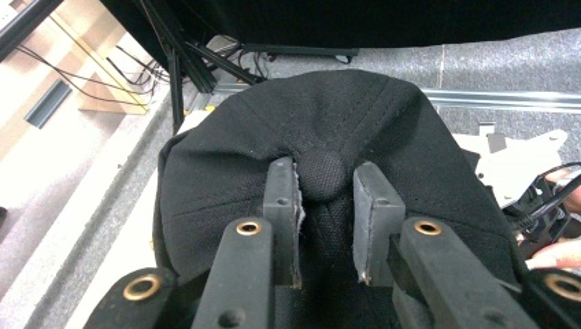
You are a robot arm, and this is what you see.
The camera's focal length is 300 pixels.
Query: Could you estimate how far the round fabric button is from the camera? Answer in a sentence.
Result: The range from the camera to the round fabric button is 4.4 inches.
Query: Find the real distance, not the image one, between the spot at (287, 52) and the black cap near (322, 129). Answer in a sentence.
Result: Measured in 3D, the distance from the spot at (287, 52) to the black cap near (322, 129) is 57.5 inches.
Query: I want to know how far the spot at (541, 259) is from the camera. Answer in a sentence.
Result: In camera coordinates, the spot at (541, 259) has a depth of 10.3 inches.
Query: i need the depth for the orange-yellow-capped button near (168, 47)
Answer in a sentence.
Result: There isn't an orange-yellow-capped button in this view.
